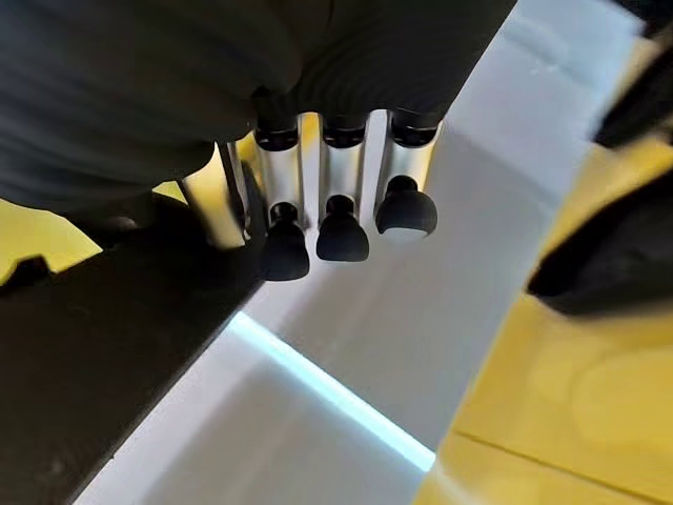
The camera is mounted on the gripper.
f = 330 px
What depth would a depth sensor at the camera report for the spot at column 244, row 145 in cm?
approximately 15.5 centimetres
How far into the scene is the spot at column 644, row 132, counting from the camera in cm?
approximately 27.8 centimetres
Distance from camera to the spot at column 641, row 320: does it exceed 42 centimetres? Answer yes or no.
no
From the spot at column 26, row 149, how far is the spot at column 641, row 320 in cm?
approximately 36.1 centimetres
